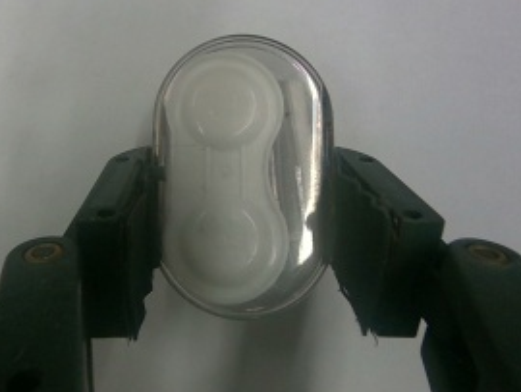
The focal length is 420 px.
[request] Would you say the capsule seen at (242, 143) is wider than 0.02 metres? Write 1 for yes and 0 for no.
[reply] 1
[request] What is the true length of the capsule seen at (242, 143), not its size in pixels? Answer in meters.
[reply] The estimated length of the capsule seen at (242, 143) is 0.055 metres.
